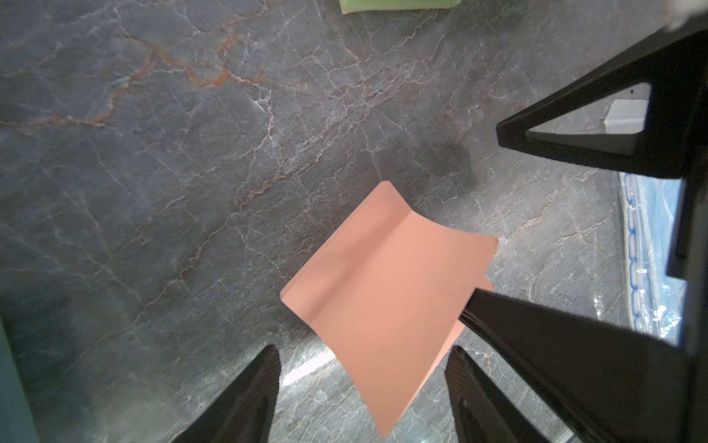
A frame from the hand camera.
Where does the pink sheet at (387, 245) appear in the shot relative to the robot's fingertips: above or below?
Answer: above
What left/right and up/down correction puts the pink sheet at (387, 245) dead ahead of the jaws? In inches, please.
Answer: right: 0.6, up: 0.6
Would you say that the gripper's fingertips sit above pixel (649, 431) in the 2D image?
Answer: yes
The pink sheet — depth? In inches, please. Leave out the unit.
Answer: 5.3
